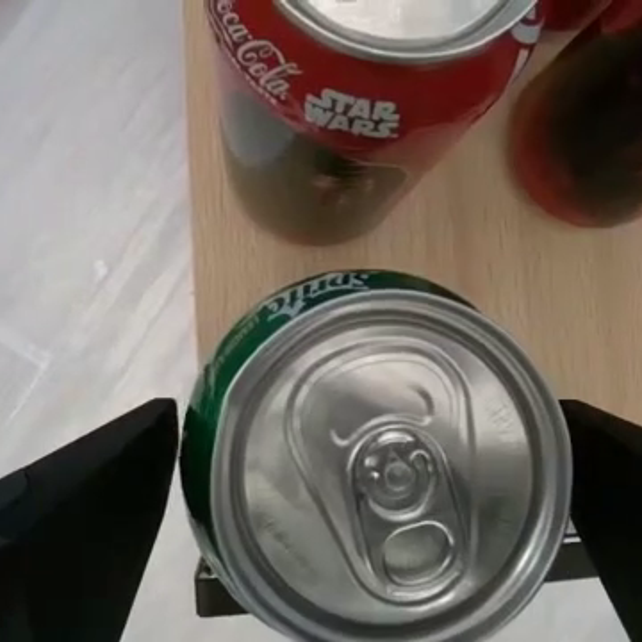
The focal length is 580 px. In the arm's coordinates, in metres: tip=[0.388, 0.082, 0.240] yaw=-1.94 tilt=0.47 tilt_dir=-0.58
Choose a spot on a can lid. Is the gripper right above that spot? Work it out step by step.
Can lid: at (395, 29)
Going straight down, the gripper lands at: (343, 427)
Offset right in the image ≈ 0.003 m
Offset up in the image ≈ 0.061 m
Image right, in the arm's axes = (cos(yaw), sin(yaw)) = (cos(-1.94), sin(-1.94)) = (-0.361, -0.933)
Image up, in the arm's axes = (-sin(yaw), cos(yaw)) = (0.933, -0.361)
Move = offset right · image right + offset up · image up = 0.003 · (-0.361, -0.933) + 0.061 · (0.933, -0.361) = (0.056, -0.025) m
Goal = tip + move = (0.388, 0.082) + (0.056, -0.025) = (0.444, 0.057) m
Distance to move = √(0.056² + (-0.025)²) = 0.061 m
Lined up (within 0.02 m)? 0.061 ≥ 0.02, so no
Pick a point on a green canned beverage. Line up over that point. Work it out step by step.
Green canned beverage: at (375, 464)
Going straight down, the gripper lands at: (343, 427)
Offset right in the image ≈ -0.002 m
Offset up in the image ≈ -0.004 m
Image right, in the arm's axes = (cos(yaw), sin(yaw)) = (cos(-1.94), sin(-1.94)) = (-0.361, -0.933)
Image up, in the arm's axes = (-sin(yaw), cos(yaw)) = (0.933, -0.361)
Move = offset right · image right + offset up · image up = -0.002 · (-0.361, -0.933) + (-0.004) · (0.933, -0.361) = (-0.003, 0.003) m
Goal = tip + move = (0.388, 0.082) + (-0.003, 0.003) = (0.385, 0.085) m
Distance to move = √((-0.003)² + 0.003²) = 0.004 m
Lined up before the move (within 0.02 m)? 0.004 < 0.02, so yes
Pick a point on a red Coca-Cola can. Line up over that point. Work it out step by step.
Red Coca-Cola can: at (359, 79)
Going straight down, the gripper lands at: (343, 427)
Offset right in the image ≈ -0.001 m
Offset up in the image ≈ 0.056 m
Image right, in the arm's axes = (cos(yaw), sin(yaw)) = (cos(-1.94), sin(-1.94)) = (-0.361, -0.933)
Image up, in the arm's axes = (-sin(yaw), cos(yaw)) = (0.933, -0.361)
Move = offset right · image right + offset up · image up = -0.001 · (-0.361, -0.933) + 0.056 · (0.933, -0.361) = (0.053, -0.019) m
Goal = tip + move = (0.388, 0.082) + (0.053, -0.019) = (0.441, 0.063) m
Distance to move = √(0.053² + (-0.019)²) = 0.056 m
Lined up before the move (within 0.02 m)? 0.056 ≥ 0.02, so no
